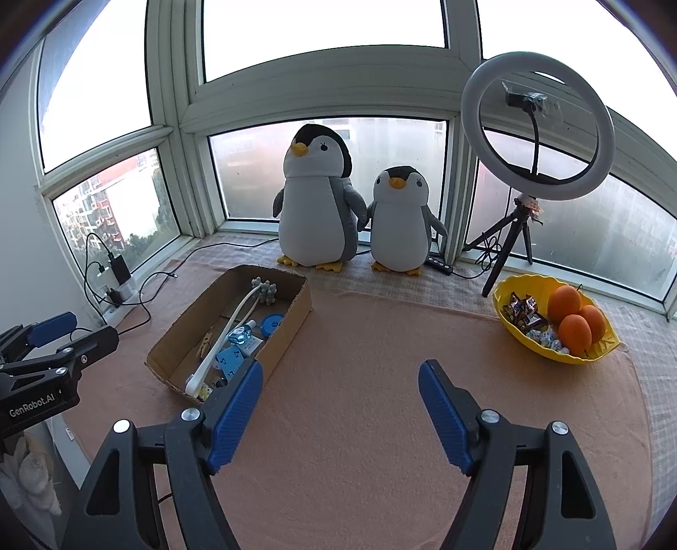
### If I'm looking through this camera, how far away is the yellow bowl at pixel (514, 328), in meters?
0.329

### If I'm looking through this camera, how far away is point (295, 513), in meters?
0.210

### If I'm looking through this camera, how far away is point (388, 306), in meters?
0.458

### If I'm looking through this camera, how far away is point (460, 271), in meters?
0.528

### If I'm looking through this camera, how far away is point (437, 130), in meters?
0.428

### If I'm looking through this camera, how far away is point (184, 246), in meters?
0.694

